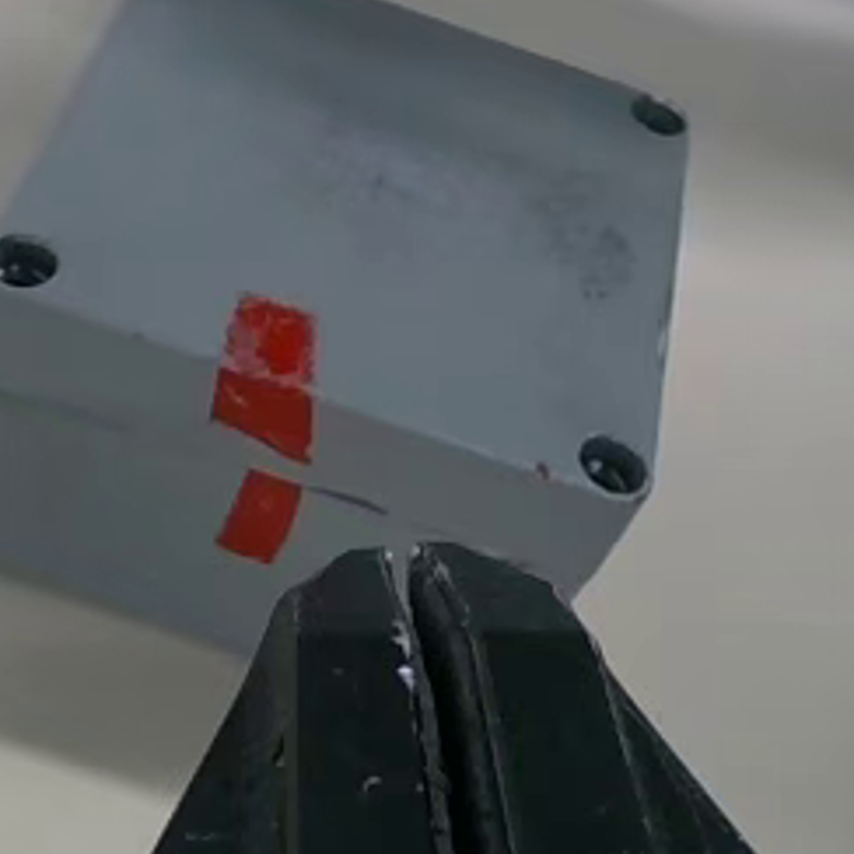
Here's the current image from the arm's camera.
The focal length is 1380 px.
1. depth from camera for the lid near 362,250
approximately 14.8 centimeters
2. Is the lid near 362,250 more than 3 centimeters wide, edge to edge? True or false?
true
